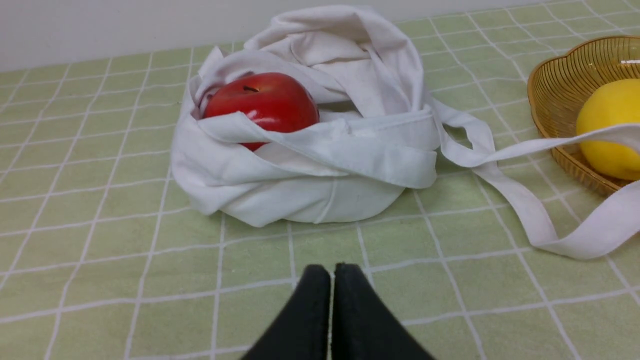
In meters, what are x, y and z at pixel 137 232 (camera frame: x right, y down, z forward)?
(-0.126, 0.032, 0.311)

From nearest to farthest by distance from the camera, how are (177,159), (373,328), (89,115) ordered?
(373,328) → (177,159) → (89,115)

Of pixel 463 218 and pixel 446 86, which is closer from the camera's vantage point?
pixel 463 218

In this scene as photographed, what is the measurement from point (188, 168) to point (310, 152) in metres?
0.08

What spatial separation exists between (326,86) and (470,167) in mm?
123

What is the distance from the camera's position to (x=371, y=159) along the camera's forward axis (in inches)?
10.46

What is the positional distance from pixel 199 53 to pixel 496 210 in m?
0.36

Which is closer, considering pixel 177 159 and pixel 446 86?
pixel 177 159

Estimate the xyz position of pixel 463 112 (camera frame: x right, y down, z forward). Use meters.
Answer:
(0.119, -0.062, 0.380)

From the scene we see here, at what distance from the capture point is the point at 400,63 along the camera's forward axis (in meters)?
0.33

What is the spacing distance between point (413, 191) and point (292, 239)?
95mm

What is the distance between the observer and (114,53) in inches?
20.27

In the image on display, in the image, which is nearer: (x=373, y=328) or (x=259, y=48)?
(x=373, y=328)

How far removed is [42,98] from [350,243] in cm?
35.9

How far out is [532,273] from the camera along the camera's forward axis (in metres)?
0.27

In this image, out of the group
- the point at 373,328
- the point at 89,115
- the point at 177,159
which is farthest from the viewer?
the point at 89,115

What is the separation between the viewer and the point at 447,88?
0.43m

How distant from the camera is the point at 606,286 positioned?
260 millimetres

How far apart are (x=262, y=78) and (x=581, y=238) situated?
221 millimetres

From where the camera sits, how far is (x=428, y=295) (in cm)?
26.2

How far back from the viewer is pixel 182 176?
0.910 ft

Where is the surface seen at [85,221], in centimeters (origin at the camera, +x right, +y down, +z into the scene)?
(-16.8, 2.5, 32.2)

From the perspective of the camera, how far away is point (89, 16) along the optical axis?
0.48 meters
